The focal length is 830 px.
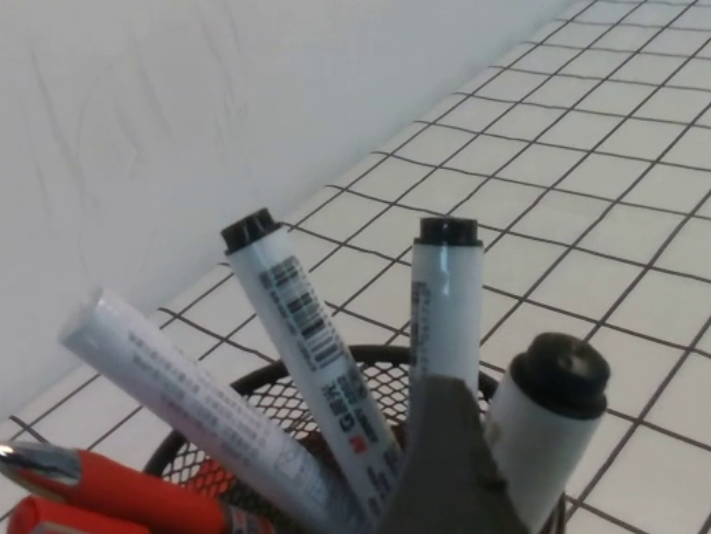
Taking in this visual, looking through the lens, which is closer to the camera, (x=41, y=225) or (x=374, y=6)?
(x=41, y=225)

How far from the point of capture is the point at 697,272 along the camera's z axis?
0.384m

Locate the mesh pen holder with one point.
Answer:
(196,455)

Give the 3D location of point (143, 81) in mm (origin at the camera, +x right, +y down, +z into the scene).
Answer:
(-100, -88, 389)

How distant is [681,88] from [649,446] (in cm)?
30.4

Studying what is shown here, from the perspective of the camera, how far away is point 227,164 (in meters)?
0.444

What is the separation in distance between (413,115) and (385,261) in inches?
6.59

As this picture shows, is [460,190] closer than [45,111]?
No

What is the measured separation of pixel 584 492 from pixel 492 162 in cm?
24.8

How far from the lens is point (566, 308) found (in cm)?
37.5

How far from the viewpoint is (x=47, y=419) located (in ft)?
1.227

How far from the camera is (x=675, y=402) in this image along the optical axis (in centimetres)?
32.1

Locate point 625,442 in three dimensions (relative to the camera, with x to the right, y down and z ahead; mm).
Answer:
(98, 64, 309)

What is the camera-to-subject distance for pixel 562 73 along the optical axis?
587 mm

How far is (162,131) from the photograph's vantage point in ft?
1.328

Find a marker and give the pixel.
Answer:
[304, 334]

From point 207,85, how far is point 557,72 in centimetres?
27.9

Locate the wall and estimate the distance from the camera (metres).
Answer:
(92, 128), 0.374 metres

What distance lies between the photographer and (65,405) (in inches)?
14.96
